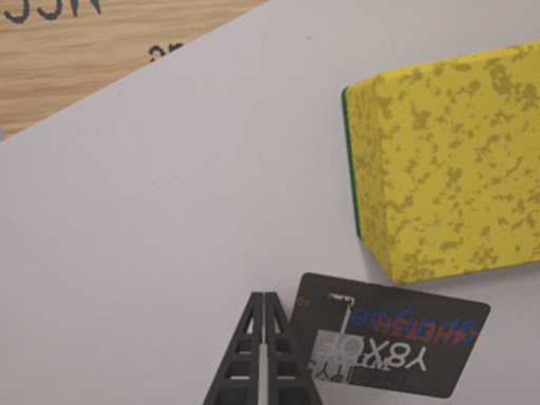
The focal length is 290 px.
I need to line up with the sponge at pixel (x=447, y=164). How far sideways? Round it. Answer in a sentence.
I need to move sideways to line up with the sponge at pixel (x=447, y=164), and the move is 5 cm to the right.

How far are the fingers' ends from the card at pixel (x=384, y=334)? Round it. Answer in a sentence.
The distance from the fingertips to the card at pixel (x=384, y=334) is 6 cm.

